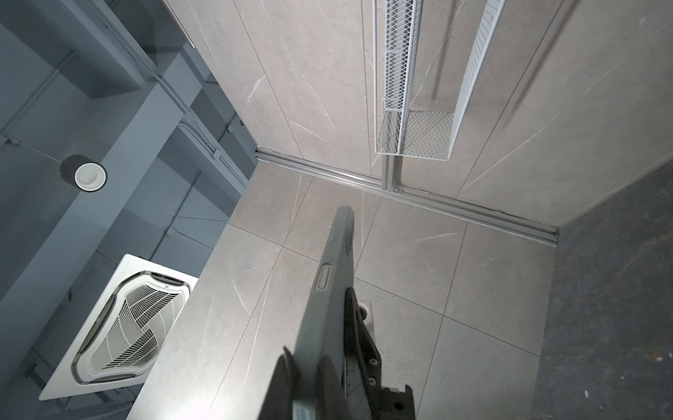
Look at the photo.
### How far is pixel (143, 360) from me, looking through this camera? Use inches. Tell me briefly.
The range from the camera to pixel (143, 360) is 79.5 inches.

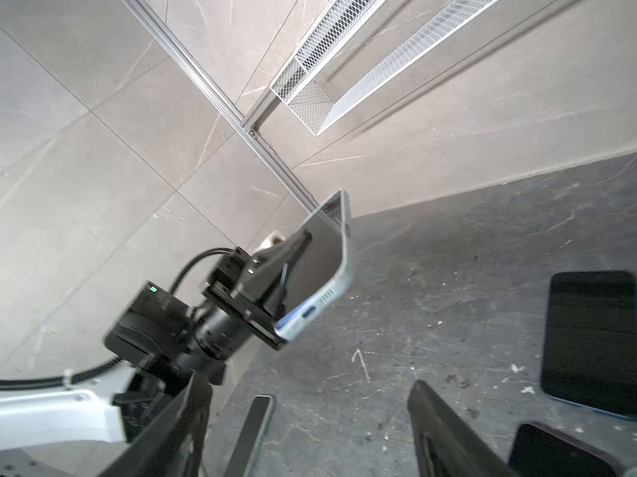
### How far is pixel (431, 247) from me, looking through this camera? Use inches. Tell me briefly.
The range from the camera to pixel (431, 247) is 21.4 inches.

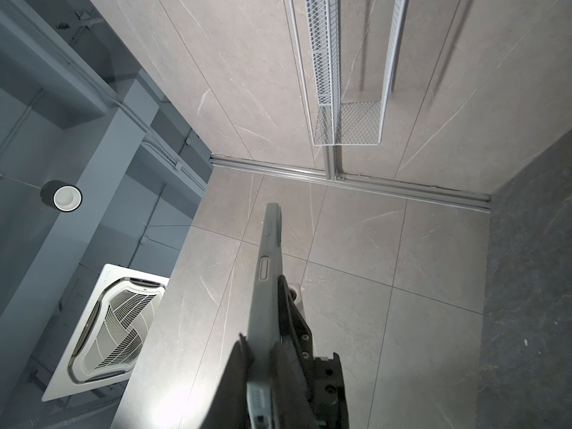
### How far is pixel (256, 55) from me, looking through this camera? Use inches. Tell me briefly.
The range from the camera to pixel (256, 55) is 20.1 inches.

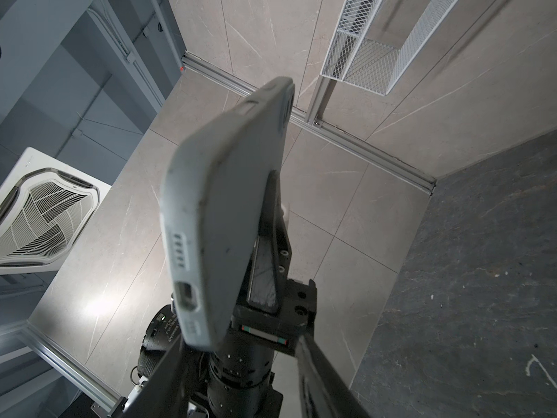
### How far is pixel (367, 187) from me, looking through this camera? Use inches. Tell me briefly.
The range from the camera to pixel (367, 187) is 32.4 inches.

